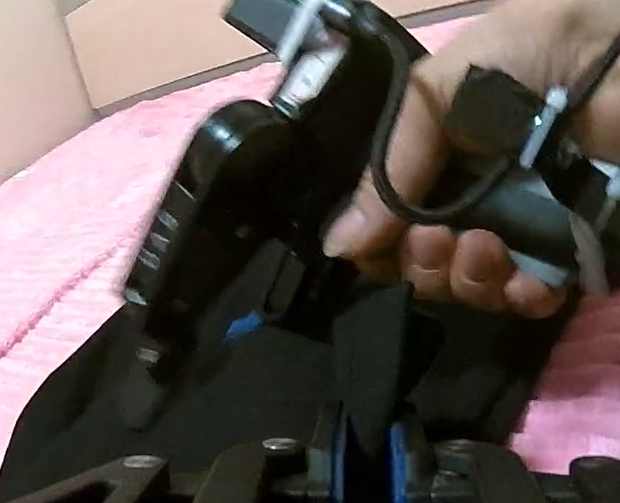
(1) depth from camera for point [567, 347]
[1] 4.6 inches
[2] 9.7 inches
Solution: [2] 9.7 inches
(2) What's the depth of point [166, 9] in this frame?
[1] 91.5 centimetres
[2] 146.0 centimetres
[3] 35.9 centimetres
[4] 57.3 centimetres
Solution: [2] 146.0 centimetres
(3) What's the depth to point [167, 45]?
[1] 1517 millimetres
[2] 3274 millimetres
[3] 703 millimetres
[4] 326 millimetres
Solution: [1] 1517 millimetres
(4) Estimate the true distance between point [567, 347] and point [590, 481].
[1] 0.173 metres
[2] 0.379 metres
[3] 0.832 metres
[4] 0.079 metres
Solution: [1] 0.173 metres
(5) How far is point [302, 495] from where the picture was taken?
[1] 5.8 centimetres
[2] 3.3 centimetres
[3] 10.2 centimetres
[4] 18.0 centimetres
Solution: [3] 10.2 centimetres
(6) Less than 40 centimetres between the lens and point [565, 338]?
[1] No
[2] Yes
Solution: [2] Yes
